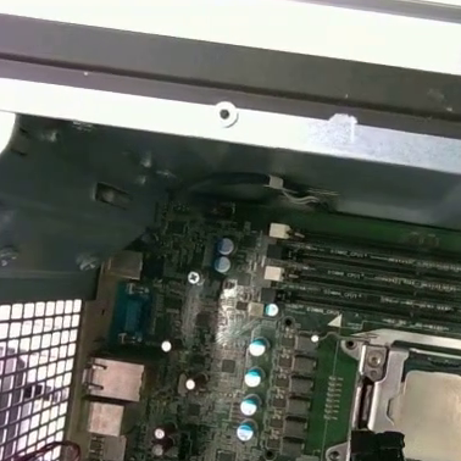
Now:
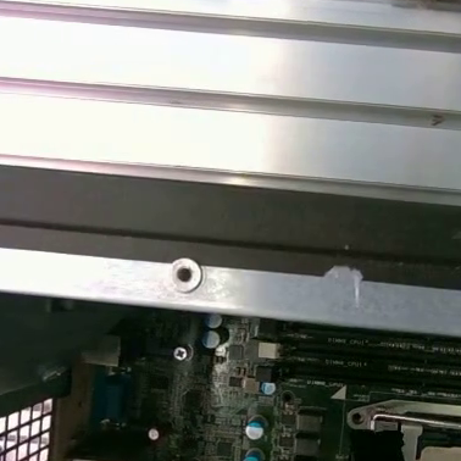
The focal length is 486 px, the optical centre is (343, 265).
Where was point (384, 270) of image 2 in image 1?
[374, 116]
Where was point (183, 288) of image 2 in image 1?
[222, 124]
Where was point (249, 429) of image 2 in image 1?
[252, 347]
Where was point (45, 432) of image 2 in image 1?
[74, 328]
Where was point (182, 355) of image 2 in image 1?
[195, 279]
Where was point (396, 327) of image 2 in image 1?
[381, 160]
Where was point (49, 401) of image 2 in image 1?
[78, 302]
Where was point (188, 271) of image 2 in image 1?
[227, 111]
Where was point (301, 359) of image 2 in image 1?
[303, 287]
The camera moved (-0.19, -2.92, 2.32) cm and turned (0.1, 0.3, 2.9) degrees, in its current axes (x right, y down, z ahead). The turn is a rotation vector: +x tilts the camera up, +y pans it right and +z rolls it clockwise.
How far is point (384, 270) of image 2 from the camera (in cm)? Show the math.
Same point in image 1: (374, 116)
Lens distortion: small
Corrected for the turn = (374, 116) rotated by (-0.1, -0.3, -2.9) degrees = (364, 116)
Parallax in y = 116 - 270 = -154 px
Pixels from centre = 116 - 265 = -149 px
Depth = (focal length * move down - pixels from centre * move ahead) / parallax = (486 * (-2.92) - (-149) * 2.32) / (-154) = (-1419.12 - (-345.68)) / (-154) = -1073.44 / (-154) = 7.0 cm
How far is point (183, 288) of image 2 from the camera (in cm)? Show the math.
Same point in image 1: (222, 124)
Lens distortion: small
Corrected for the turn = (222, 124) rotated by (-0.1, -0.3, -2.9) degrees = (212, 131)
Parallax in y = 131 - 288 = -157 px
Pixels from centre = 131 - 265 = -134 px
Depth = (focal length * move down - pixels from centre * move ahead) / parallax = (486 * (-2.92) - (-134) * 2.32) / (-157) = (-1419.12 - (-310.88)) / (-157) = -1108.24 / (-157) = 7.1 cm
